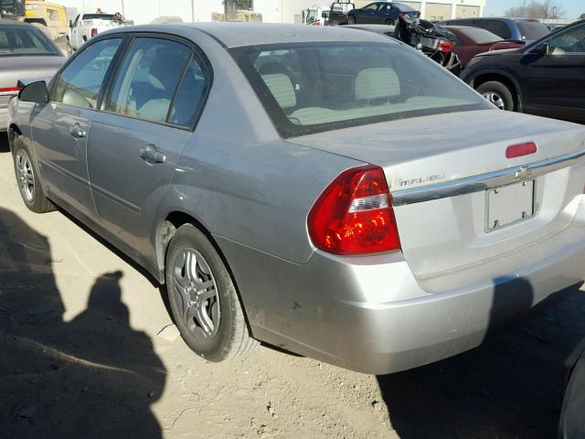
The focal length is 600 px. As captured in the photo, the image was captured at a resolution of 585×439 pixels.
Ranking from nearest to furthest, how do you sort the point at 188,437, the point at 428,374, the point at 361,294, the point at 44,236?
the point at 361,294 → the point at 188,437 → the point at 428,374 → the point at 44,236

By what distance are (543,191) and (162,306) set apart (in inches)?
90.3

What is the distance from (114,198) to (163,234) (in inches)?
21.4

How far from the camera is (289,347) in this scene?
8.50 ft

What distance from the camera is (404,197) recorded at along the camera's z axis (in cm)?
223

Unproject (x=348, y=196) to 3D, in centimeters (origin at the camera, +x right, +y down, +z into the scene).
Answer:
(21, -9, 221)

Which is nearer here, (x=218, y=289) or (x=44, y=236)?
(x=218, y=289)

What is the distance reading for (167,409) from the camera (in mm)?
2754

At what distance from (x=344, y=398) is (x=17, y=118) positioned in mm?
3941

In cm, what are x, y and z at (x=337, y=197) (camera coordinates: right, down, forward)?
(17, -8, 223)

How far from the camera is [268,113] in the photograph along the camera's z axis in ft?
8.85

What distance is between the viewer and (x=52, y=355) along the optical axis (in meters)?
3.15

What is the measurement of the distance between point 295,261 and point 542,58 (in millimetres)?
7021

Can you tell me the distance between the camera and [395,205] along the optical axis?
7.29 ft

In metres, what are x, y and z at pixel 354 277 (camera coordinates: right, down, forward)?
(0.22, 0.21, 2.17)

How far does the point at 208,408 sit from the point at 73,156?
214cm

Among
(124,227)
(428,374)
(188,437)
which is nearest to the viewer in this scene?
(188,437)

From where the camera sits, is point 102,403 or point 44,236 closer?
point 102,403

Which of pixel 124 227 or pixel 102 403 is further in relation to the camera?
pixel 124 227

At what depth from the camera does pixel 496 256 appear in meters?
2.50

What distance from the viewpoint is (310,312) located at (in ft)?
7.73

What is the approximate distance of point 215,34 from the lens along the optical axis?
320cm

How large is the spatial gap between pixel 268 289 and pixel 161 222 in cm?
93
